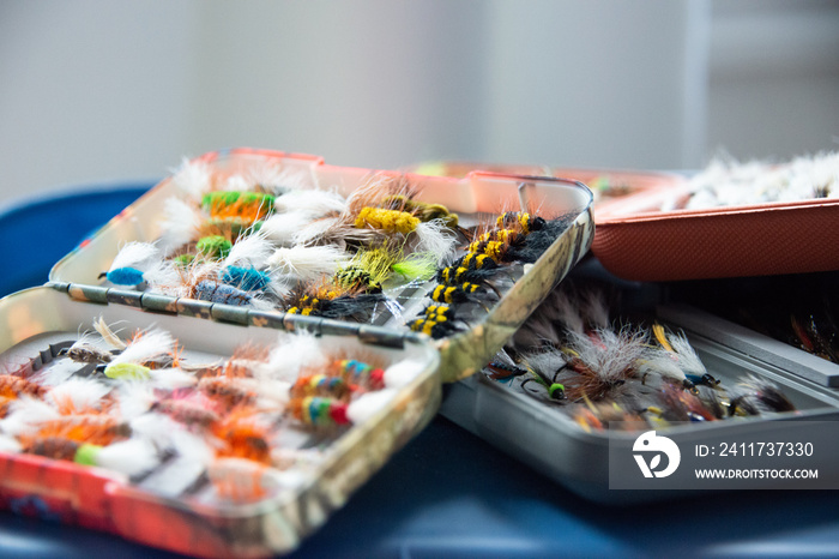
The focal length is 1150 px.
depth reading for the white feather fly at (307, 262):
37.2 cm.
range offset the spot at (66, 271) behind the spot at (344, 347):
6.0 cm.
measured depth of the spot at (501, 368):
36.5 cm.
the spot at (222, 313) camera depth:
34.6 cm.
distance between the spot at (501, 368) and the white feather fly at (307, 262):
7.1 cm.
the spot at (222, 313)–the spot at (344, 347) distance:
4.2 cm.
